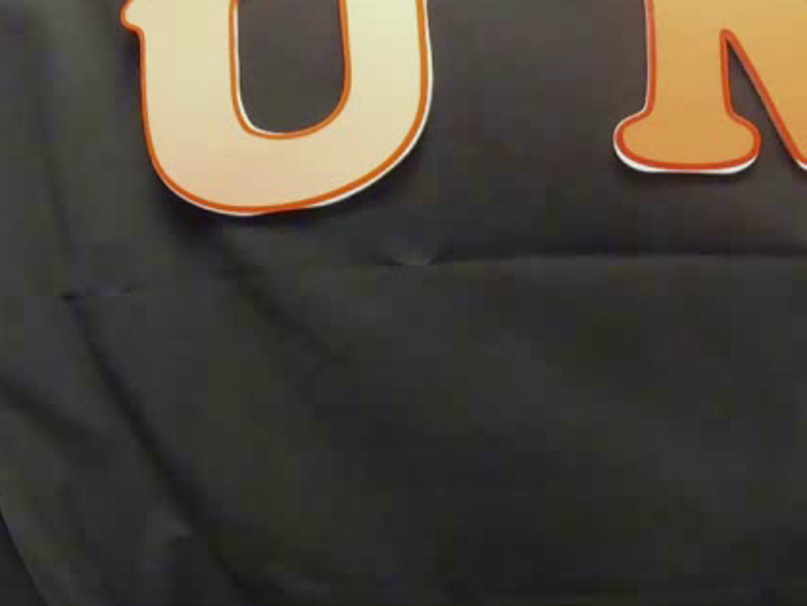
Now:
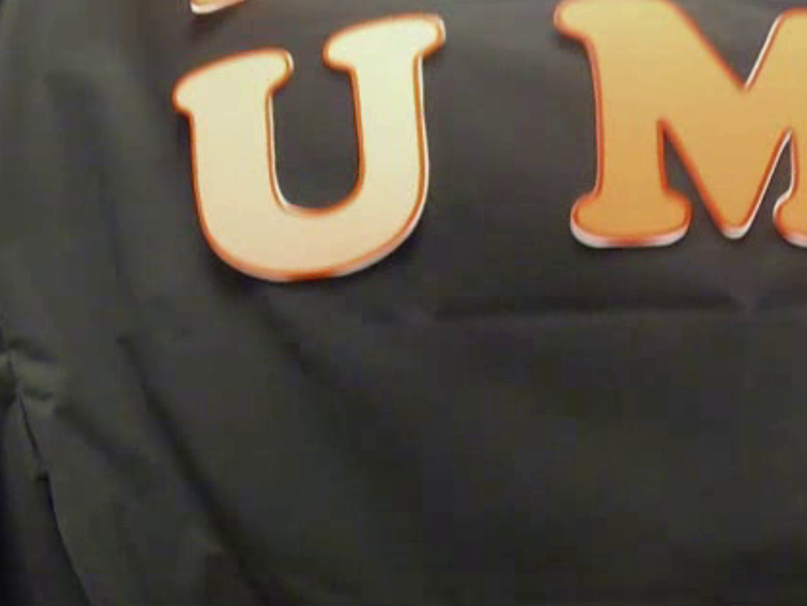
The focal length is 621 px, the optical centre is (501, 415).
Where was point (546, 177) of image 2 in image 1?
[580, 94]
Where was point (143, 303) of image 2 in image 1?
[87, 251]
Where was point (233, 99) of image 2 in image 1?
[191, 9]
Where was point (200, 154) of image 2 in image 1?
[151, 75]
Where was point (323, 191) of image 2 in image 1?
[299, 109]
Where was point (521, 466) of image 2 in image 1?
[543, 441]
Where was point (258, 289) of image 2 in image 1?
[219, 228]
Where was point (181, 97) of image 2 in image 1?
[131, 13]
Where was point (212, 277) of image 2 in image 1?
[165, 218]
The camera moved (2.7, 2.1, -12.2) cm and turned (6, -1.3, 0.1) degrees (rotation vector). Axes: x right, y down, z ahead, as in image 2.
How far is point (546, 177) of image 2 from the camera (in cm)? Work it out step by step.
In image 1: (580, 94)
Lens distortion: too large to triangulate
Estimated depth ≈ 56.3 cm
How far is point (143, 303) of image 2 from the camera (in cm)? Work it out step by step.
In image 1: (87, 251)
Lens distortion: too large to triangulate
Estimated depth ≈ 64.4 cm
